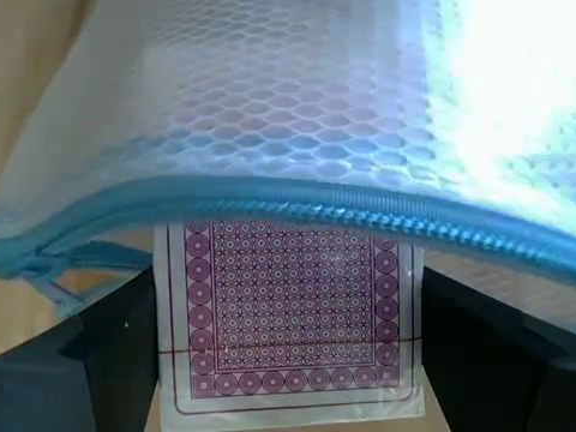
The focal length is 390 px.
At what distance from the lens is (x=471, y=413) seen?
81mm

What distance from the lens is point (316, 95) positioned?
88 millimetres

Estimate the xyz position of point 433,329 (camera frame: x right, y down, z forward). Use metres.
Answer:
(0.033, 0.026, 0.092)

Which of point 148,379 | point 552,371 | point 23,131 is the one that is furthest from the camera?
point 23,131

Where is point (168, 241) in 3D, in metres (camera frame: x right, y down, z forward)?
(-0.028, 0.006, 0.089)

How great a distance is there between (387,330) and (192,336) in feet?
0.151

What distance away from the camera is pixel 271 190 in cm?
8.4

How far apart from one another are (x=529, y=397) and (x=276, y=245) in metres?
0.054

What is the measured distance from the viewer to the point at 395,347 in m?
0.095

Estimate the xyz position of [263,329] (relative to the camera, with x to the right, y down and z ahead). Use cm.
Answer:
(-0.6, 2.7, 9.2)

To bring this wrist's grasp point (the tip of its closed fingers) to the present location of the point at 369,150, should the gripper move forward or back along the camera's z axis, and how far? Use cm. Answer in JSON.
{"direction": "back", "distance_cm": 2.4}

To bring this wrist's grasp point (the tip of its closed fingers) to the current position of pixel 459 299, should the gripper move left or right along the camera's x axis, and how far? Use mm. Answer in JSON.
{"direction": "right", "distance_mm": 35}

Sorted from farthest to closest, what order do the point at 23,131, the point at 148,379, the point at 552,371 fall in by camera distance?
the point at 23,131, the point at 148,379, the point at 552,371

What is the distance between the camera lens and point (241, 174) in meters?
0.084

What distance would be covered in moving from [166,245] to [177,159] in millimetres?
20

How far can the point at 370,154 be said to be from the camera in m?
0.086

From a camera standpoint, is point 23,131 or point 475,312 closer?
point 475,312

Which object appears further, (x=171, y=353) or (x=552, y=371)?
(x=171, y=353)

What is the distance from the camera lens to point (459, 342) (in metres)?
0.084

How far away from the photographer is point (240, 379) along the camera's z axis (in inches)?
3.55

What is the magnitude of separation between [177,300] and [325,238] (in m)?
0.038

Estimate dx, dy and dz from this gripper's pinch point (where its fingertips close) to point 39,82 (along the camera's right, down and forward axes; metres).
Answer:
(-0.117, -0.082, 0.063)

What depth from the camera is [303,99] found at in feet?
0.287

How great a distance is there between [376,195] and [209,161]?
0.036 m

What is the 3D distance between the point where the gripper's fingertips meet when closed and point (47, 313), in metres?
0.103

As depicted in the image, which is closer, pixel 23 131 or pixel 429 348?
pixel 429 348
